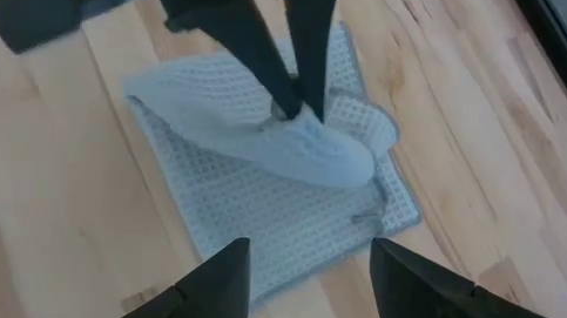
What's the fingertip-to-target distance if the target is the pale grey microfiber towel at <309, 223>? roughly 187 mm
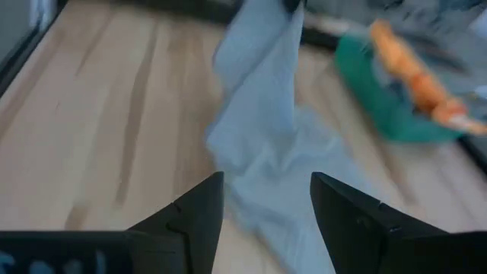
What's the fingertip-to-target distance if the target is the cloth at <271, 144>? roughly 192 mm
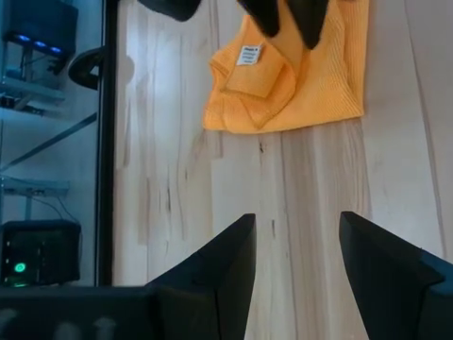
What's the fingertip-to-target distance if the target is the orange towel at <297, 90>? roughly 178 mm
